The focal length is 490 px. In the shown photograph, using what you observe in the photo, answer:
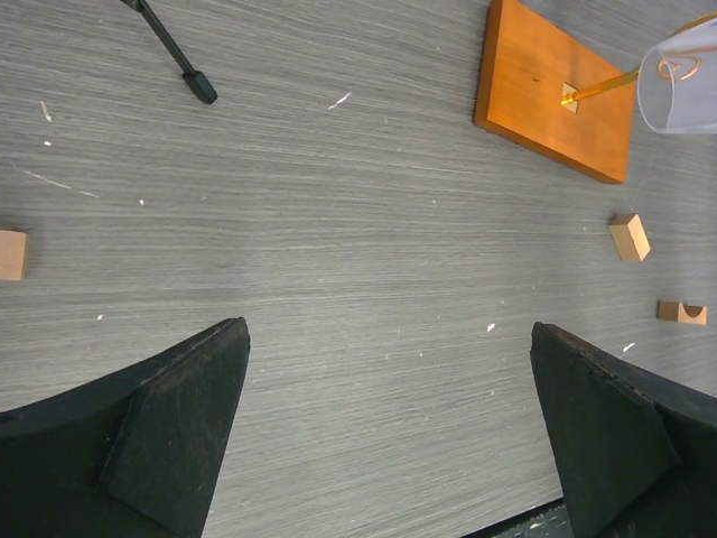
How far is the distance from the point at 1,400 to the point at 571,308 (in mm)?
481

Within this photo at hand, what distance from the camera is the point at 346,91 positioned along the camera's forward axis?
1.218 ft

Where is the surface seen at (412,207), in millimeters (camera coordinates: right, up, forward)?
(46, 51, 402)

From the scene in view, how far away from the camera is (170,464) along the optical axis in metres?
0.101

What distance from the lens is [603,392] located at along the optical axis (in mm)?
93

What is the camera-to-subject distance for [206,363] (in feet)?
0.389

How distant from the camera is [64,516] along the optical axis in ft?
0.231

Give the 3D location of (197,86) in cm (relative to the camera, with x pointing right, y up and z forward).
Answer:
(-9.9, 11.4, 30.9)

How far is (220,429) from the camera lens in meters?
0.128

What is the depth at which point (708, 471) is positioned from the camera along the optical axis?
0.061m

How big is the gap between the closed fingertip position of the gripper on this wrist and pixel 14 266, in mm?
212

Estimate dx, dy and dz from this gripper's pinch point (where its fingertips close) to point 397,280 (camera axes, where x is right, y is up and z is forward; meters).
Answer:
(0.024, 0.009, 0.246)

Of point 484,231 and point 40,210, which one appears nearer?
point 40,210

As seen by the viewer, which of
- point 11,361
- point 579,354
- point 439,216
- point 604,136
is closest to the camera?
point 579,354

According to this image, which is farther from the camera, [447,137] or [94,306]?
[447,137]

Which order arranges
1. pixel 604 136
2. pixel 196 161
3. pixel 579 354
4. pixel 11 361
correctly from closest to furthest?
1. pixel 579 354
2. pixel 11 361
3. pixel 196 161
4. pixel 604 136

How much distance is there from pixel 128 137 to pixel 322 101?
135mm

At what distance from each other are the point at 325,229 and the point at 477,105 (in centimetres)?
18.8

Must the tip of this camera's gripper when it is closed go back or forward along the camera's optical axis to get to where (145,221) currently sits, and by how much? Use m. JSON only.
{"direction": "forward", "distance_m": 0.158}

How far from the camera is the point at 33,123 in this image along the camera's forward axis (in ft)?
0.917

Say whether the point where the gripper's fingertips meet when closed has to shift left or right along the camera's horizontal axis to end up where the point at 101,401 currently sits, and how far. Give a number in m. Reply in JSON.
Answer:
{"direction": "left", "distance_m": 0.052}

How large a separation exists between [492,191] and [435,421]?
216 mm

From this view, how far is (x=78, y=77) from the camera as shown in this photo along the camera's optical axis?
289 millimetres

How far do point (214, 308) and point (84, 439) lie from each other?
259mm

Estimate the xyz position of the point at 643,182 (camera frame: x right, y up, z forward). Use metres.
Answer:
(0.353, 0.108, 0.569)

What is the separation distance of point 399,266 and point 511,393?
0.595 ft
